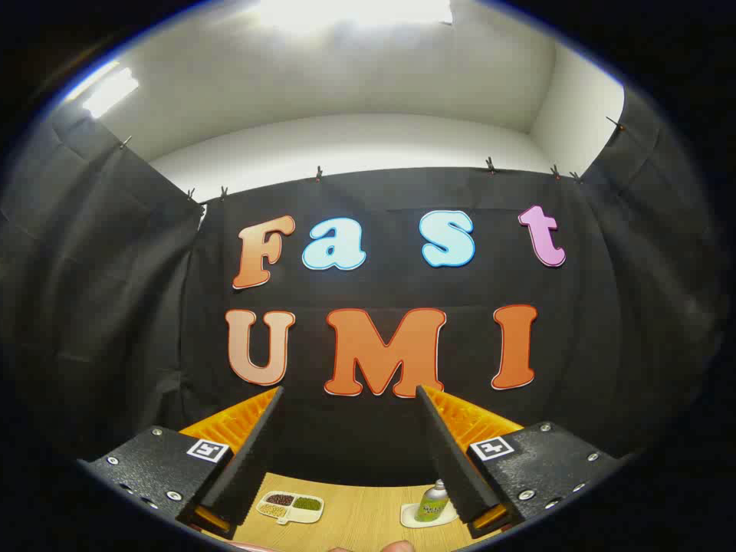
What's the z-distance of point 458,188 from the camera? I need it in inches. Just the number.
33

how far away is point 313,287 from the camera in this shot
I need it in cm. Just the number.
80

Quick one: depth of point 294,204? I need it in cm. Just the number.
96

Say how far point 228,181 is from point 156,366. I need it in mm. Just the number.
1402

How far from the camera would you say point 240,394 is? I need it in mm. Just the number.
725

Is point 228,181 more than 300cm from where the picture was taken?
nope

